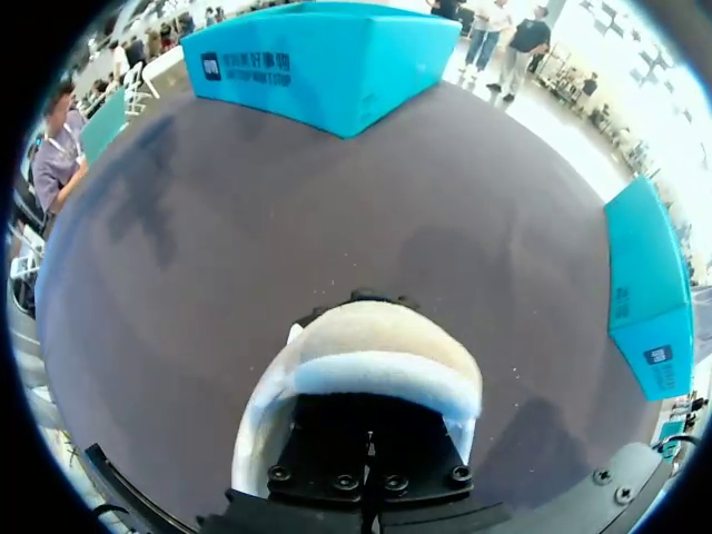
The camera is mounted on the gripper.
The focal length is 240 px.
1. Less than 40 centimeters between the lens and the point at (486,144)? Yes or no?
yes
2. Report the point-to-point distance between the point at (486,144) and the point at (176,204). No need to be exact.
It's about 38 centimeters.
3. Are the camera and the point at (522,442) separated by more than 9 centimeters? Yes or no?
yes
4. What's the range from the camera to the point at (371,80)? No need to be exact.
Maybe 16 centimeters.
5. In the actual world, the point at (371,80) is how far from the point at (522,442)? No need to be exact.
They're about 36 centimeters apart.
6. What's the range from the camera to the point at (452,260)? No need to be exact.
That's 18 centimeters.
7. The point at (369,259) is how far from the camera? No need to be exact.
The depth is 17 centimeters.
